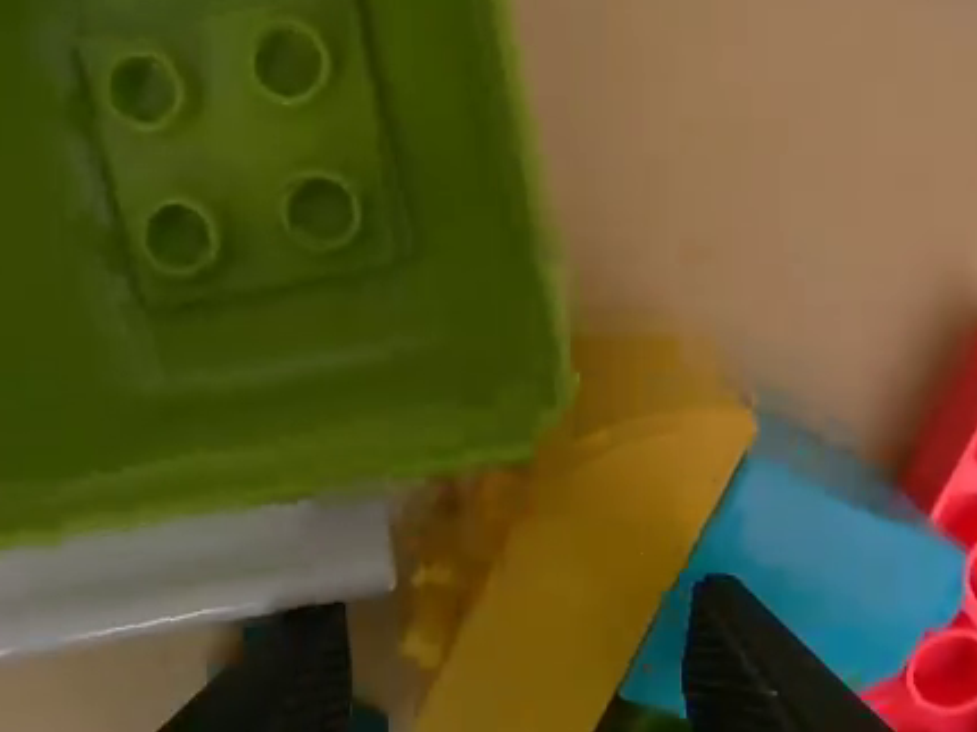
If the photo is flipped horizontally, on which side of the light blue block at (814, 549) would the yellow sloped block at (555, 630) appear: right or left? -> Right.
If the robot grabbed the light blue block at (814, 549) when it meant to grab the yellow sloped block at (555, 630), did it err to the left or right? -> Right.
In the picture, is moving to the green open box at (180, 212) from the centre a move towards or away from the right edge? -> Away from.
